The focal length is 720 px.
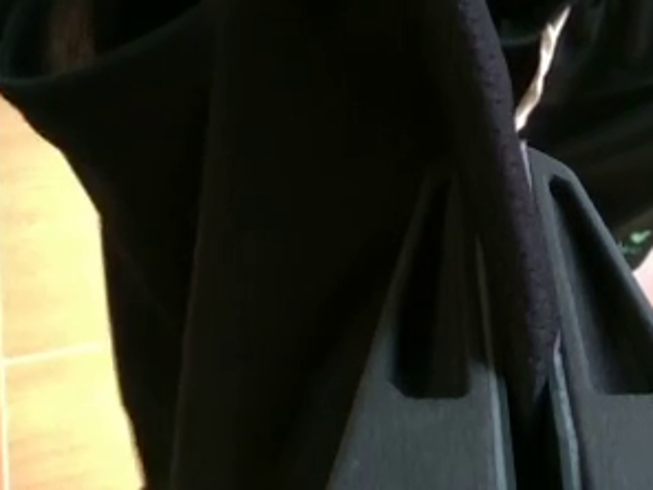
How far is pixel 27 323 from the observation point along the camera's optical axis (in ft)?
4.639

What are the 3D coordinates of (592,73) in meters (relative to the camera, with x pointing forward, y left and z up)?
(0.499, -0.196, 0.127)

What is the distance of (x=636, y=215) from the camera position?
60.6 centimetres

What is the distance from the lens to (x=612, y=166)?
1.834ft

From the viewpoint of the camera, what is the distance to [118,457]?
127.4cm

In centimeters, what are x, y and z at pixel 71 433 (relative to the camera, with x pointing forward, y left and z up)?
(129.5, 42.0, -31.5)

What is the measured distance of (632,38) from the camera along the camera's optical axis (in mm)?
470

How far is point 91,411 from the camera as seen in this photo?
132.0 centimetres

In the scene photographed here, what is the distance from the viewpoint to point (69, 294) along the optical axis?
1.455 m

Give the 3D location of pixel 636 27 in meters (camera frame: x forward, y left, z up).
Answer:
(0.464, -0.216, 0.153)

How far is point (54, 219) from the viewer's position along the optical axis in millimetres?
1560

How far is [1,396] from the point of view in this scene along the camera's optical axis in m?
1.327
